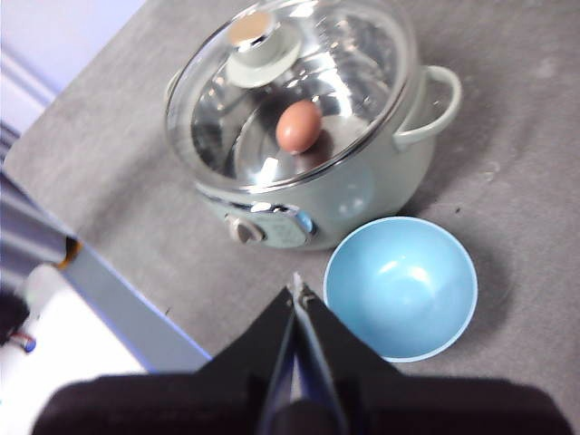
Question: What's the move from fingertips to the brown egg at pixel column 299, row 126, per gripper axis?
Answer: 3 mm to the right, then 10 mm up, then 292 mm forward

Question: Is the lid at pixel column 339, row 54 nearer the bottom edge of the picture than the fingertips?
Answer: no

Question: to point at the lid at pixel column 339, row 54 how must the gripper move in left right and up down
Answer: 43 mm to the right, then 75 mm up

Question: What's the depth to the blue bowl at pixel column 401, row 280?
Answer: 374 mm

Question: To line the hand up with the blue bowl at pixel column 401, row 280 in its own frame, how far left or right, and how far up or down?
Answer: 96 mm to the right, then 118 mm down

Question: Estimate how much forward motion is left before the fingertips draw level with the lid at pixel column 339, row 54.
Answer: 321 mm

